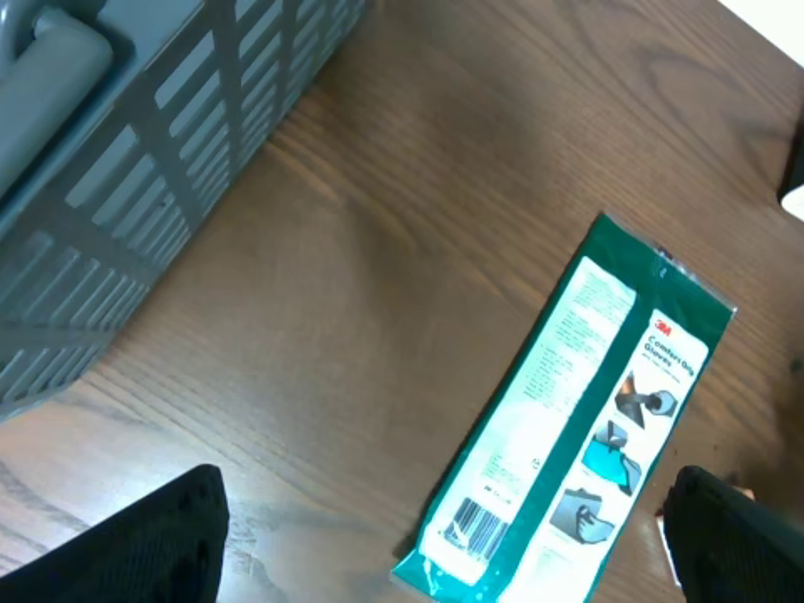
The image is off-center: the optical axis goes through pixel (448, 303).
Camera-frame coordinates of the barcode (x right, y down, z forward), in mm? -> (18, 149, 360)
What is the camera-relative position of the package, in mm, with the axes x right, y down, z forward? -> (60, 133, 373)
